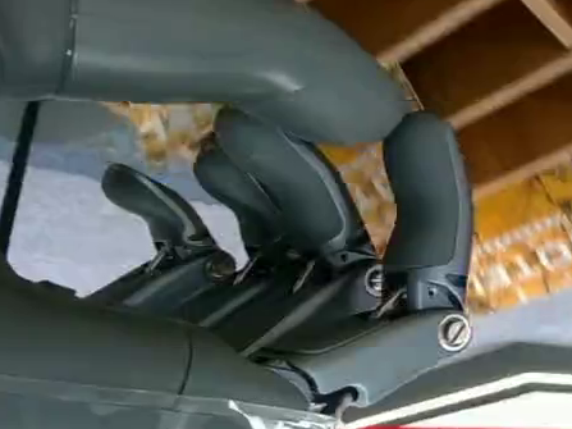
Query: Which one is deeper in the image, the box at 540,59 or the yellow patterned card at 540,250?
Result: the yellow patterned card
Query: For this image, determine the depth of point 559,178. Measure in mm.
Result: 184 mm
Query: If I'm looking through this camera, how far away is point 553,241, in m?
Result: 0.185 m
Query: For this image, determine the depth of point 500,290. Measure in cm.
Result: 19.4 cm
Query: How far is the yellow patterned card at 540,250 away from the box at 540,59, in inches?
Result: 2.7 in
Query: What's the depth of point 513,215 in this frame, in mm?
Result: 192 mm
